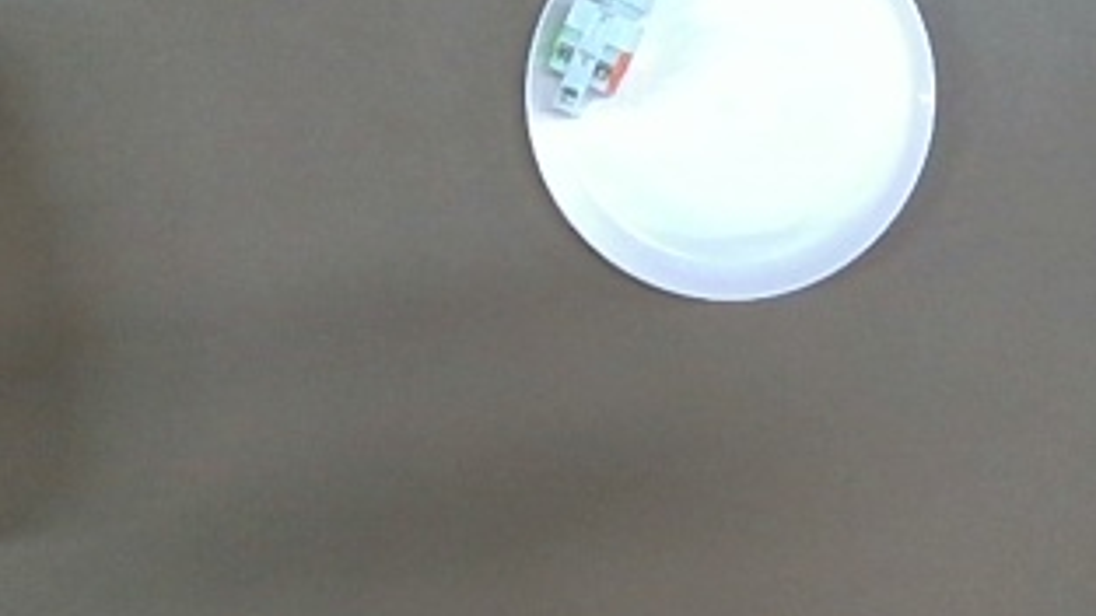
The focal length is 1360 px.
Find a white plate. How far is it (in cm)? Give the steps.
Position in the image: (758, 148)
Edge pixels: (526, 94), (933, 94)
Apparent size = 933 - 526 = 407 px
Actual size ≈ 18.3 cm
Distance from the camera = focal length · actual size / apparent size = 1360 · 18.3 / 407 = 61.1 cm
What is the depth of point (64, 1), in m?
0.63
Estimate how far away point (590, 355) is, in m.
0.65
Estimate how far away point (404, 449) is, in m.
0.65
